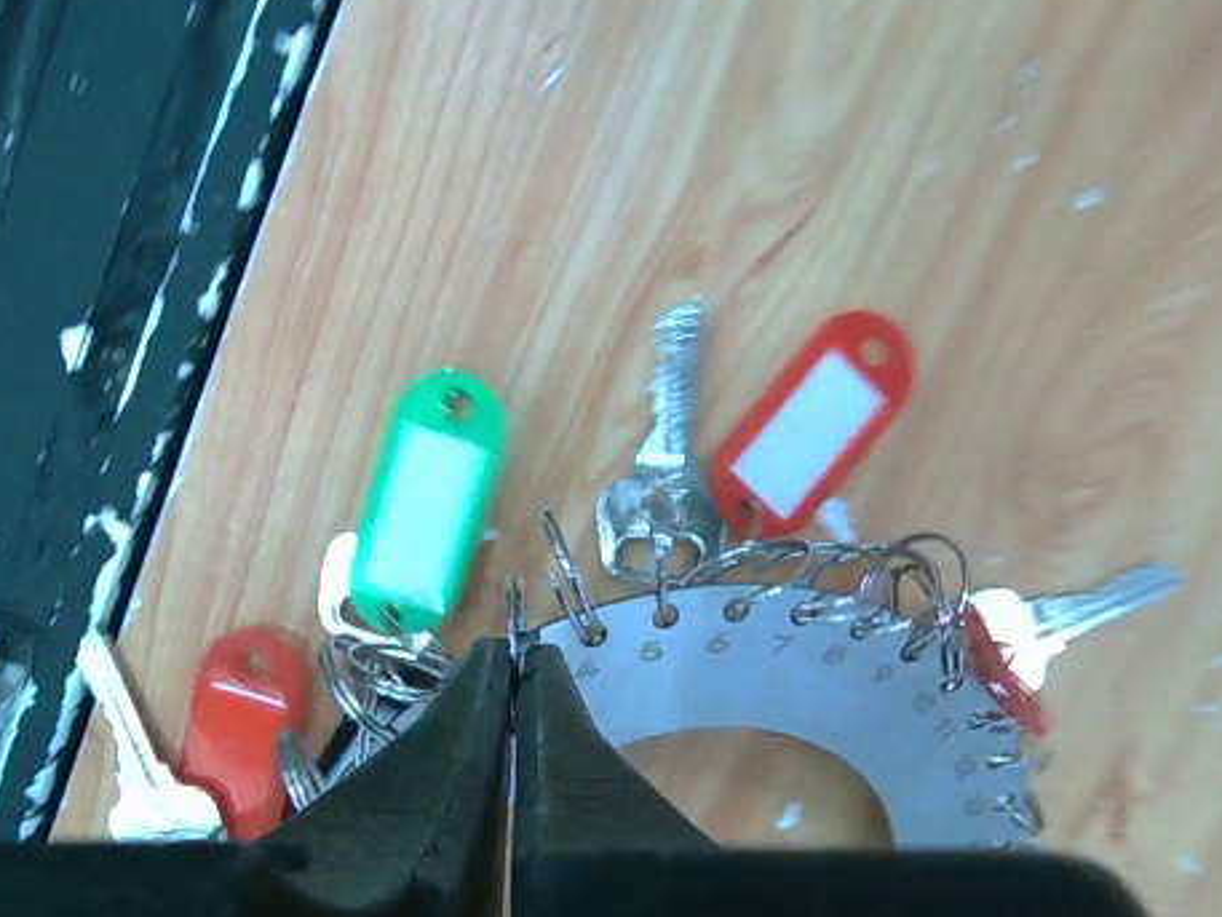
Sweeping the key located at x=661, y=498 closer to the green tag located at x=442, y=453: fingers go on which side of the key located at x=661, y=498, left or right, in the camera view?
right
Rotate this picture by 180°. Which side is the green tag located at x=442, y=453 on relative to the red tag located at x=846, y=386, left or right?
right
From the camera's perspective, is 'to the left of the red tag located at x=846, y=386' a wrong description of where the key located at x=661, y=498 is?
no
